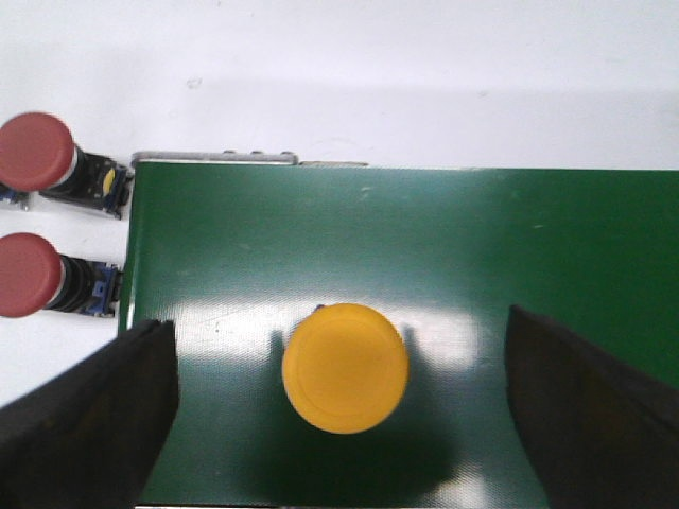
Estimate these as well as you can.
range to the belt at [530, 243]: 236 millimeters
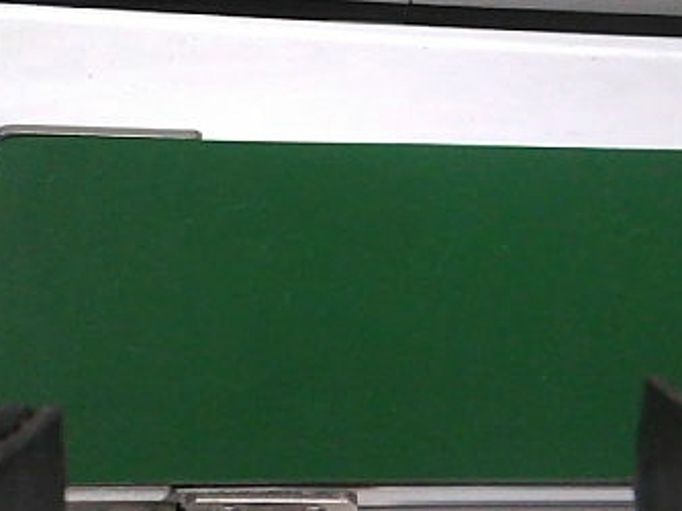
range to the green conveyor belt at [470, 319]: 338 millimeters
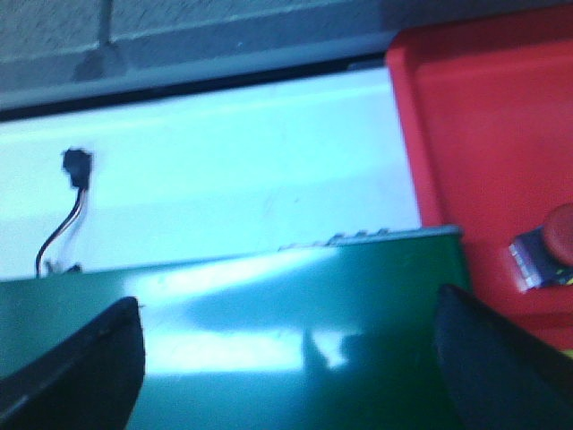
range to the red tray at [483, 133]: 344 millimeters
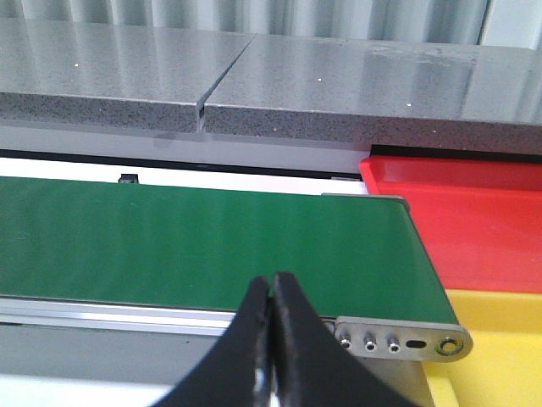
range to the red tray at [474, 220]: 481 millimeters
